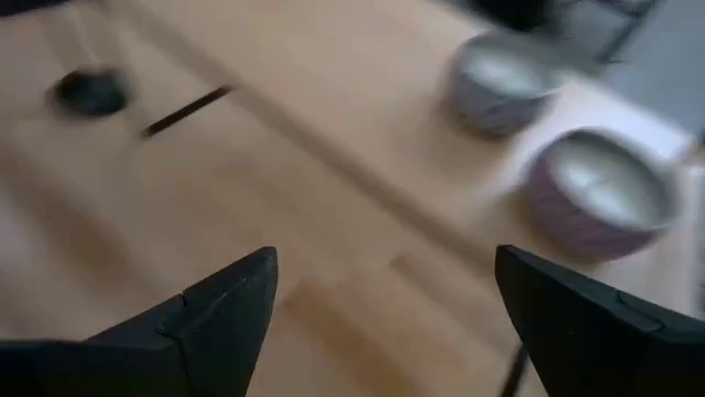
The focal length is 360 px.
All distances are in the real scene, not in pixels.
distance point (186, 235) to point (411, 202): 20.8 cm
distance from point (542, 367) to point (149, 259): 28.4 cm
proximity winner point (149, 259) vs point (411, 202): point (411, 202)
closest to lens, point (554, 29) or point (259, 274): point (259, 274)
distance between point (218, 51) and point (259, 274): 17.1 cm
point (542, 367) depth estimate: 8.4 cm
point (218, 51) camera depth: 21.0 cm
